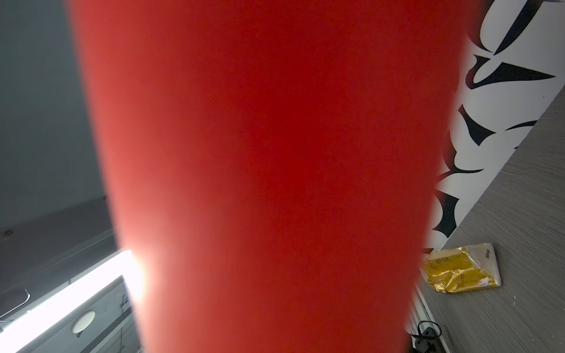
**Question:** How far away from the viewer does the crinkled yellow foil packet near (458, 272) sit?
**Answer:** About 45.1cm

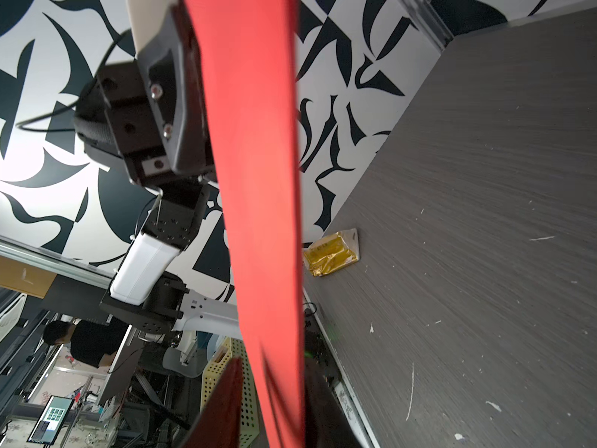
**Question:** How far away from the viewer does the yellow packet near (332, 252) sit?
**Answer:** About 66.2cm

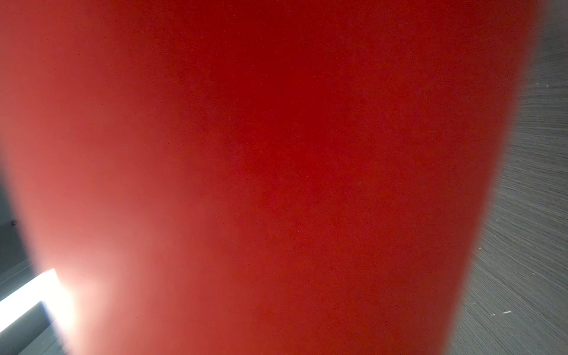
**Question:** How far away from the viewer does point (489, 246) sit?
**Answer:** About 29.9cm

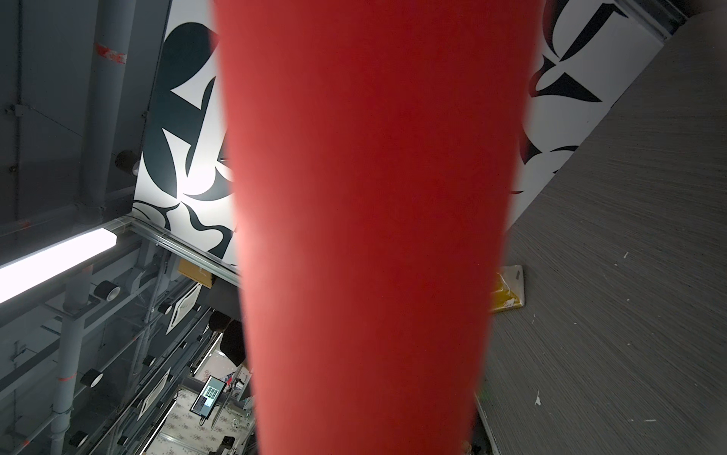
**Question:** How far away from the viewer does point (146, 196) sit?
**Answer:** About 73.3cm

